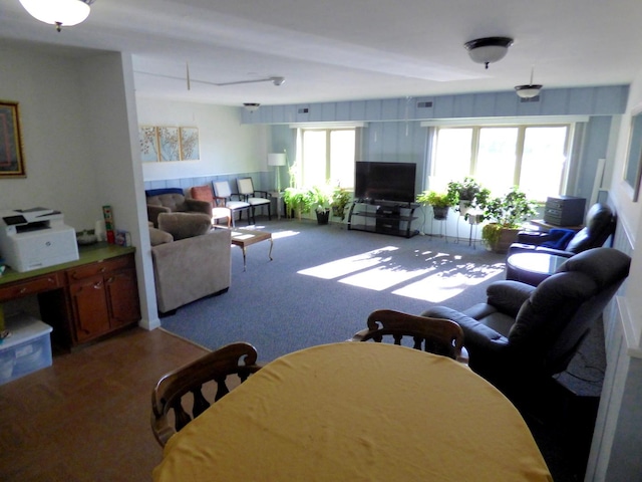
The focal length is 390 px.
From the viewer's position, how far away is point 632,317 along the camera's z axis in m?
1.50

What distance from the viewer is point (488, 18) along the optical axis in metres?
2.14

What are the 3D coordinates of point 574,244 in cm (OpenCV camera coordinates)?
(256, 4, 396)

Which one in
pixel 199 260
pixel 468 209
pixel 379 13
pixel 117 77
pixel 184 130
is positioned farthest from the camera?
pixel 184 130

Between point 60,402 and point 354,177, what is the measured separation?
6.10m

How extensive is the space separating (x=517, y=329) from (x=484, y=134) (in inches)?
203

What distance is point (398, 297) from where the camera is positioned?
4.30m

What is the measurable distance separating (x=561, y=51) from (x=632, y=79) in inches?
85.4

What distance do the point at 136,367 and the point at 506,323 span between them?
273 cm

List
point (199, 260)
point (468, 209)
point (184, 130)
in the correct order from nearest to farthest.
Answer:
point (199, 260) < point (468, 209) < point (184, 130)

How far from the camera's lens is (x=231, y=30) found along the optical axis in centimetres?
243

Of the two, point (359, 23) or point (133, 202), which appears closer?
point (359, 23)

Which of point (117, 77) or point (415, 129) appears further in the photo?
point (415, 129)

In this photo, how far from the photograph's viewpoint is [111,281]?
10.9 feet

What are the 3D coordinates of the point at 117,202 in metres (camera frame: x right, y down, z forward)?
(-1.79, -0.34, 3.45)

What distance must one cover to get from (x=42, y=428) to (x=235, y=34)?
106 inches

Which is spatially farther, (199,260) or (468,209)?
(468,209)

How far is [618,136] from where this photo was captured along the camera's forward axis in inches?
205

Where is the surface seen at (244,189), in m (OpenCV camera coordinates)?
(-1.67, -1.13, 8.53)

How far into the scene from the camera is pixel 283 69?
3.85m

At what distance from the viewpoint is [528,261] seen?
12.3ft

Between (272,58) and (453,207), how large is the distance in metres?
4.22

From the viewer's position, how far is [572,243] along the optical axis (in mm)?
4039
